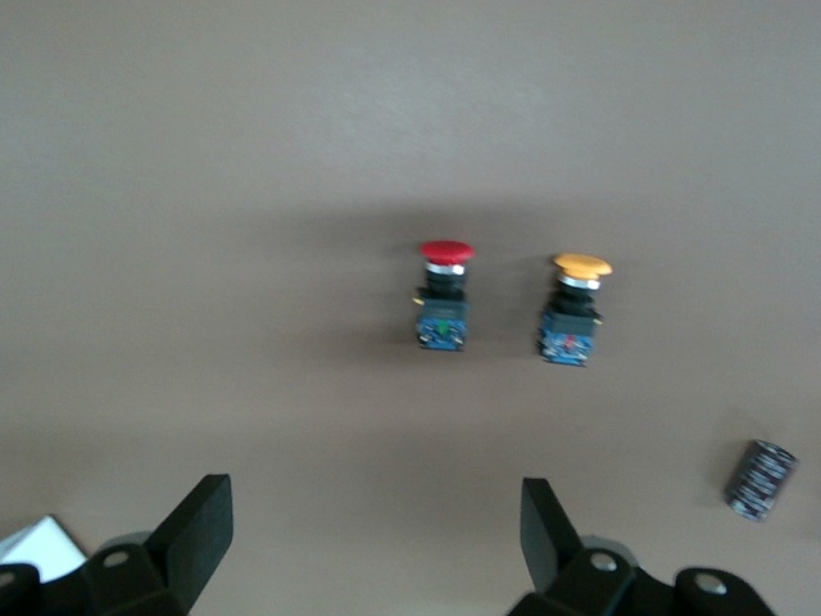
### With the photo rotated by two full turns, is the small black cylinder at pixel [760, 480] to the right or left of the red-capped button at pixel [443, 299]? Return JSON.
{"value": "right"}

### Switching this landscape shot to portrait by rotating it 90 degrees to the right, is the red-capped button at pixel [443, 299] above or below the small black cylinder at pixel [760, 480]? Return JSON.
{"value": "above"}

